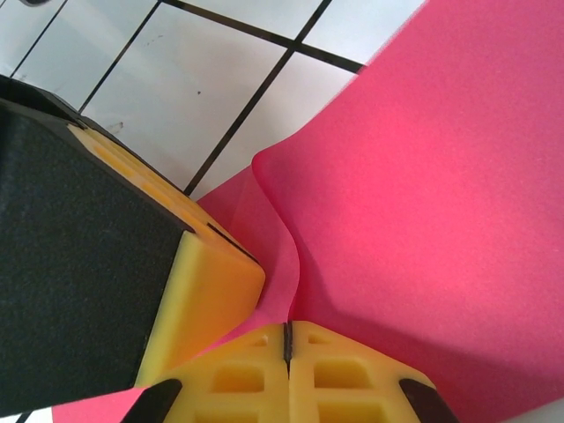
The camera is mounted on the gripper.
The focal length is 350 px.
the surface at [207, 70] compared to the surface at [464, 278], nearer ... The surface at [464, 278]
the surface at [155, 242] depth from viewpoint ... 0.068 metres
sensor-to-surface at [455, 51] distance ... 0.103 metres
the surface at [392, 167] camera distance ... 0.101 metres
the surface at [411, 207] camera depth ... 0.095 metres
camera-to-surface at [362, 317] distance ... 0.092 metres
